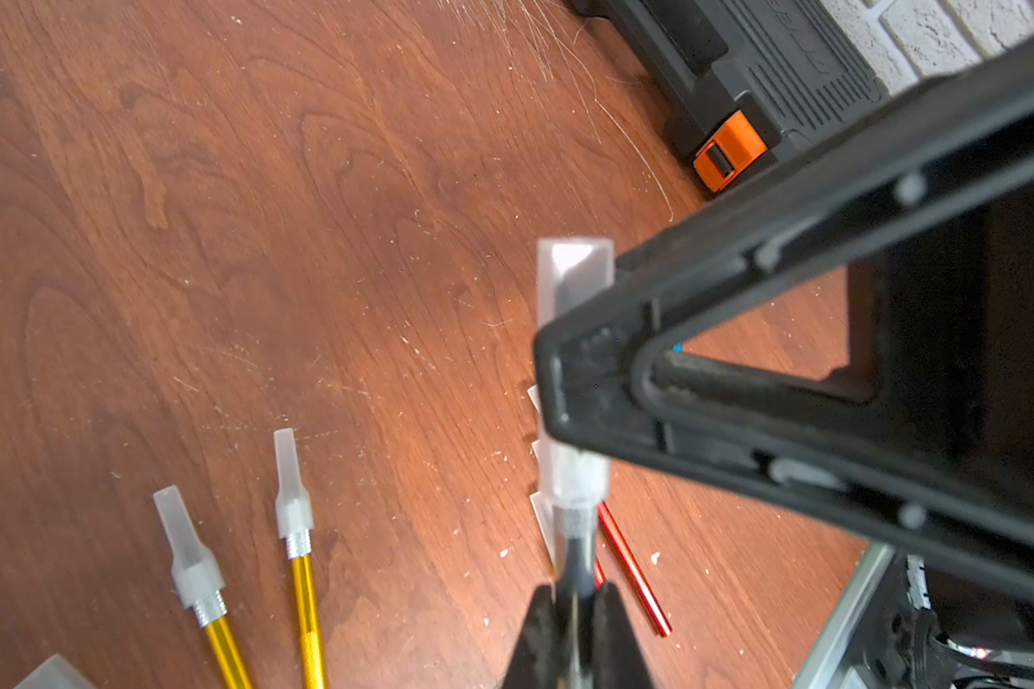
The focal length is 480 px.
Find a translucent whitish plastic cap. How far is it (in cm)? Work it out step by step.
Pixel: (198, 578)
Edge pixels: (162, 489), (206, 600)
Size in the image = √((206 - 162)² + (600 - 489)²) = 119 px
Real size ≈ 4.2 cm
Depth = focal length × real size / size in the image = 480 × 4.2 / 119 = 16.9 cm
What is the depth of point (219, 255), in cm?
22.2
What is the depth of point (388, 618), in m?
0.201
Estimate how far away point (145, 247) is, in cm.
21.0
